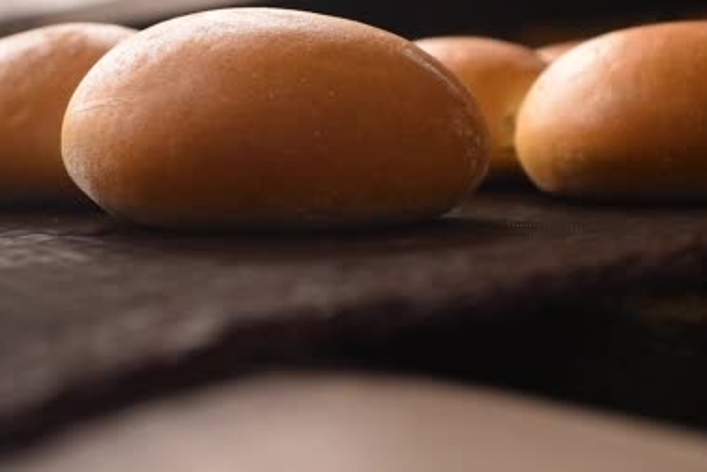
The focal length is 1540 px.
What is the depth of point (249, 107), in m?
0.47
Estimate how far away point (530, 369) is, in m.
0.39
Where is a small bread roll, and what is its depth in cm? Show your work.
Location: (272, 126)
Endpoints: (66, 122), (485, 130)
Apparent span = √((485 − 66)² + (130 − 122)²) = 419 px
Real span ≈ 13.0 cm
Depth = focal length × real span / apparent span = 1540 × 13.0 / 419 = 47.8 cm
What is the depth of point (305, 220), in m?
0.47
